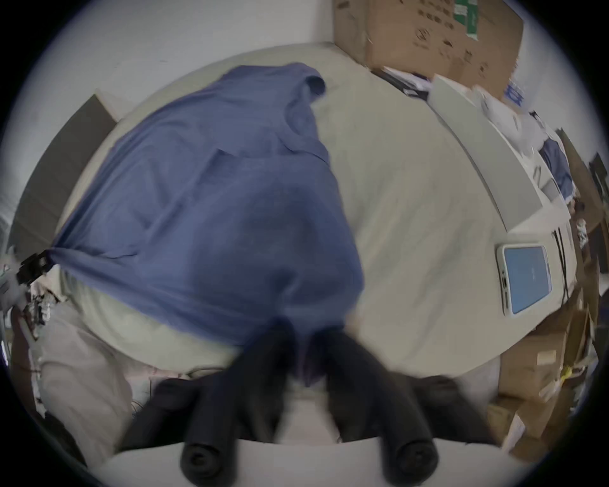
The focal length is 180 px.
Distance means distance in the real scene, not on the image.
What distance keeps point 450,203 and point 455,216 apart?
0.015m

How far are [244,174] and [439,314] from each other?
209 millimetres

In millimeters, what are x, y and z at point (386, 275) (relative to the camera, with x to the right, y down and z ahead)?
(59, 22, 119)

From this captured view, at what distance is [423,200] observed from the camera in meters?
0.139

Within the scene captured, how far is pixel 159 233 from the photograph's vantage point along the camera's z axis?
0.151 m

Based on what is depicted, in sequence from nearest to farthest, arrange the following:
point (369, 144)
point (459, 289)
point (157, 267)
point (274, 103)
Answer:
point (459, 289), point (157, 267), point (369, 144), point (274, 103)

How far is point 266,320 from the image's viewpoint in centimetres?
12.2

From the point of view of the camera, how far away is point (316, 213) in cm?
13.6

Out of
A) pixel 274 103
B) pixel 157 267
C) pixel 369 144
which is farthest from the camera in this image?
pixel 274 103

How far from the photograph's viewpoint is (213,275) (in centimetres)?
13.3

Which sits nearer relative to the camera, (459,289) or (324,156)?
(459,289)

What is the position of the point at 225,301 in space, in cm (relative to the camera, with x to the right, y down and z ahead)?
(-6.2, 4.5, 12.7)

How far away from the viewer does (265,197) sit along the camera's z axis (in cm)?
15.1

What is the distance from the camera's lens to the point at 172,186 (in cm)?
17.0

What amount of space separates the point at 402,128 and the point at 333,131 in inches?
3.74

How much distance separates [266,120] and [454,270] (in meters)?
0.249

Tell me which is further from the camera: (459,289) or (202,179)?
(202,179)

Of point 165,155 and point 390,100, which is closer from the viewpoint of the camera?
point 165,155

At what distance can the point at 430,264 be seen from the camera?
118 mm

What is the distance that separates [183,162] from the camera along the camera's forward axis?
180mm

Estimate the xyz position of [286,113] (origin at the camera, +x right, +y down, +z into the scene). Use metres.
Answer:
(-0.021, -0.159, 0.184)

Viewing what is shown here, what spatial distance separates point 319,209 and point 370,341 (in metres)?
0.102

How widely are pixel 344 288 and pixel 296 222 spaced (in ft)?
0.202
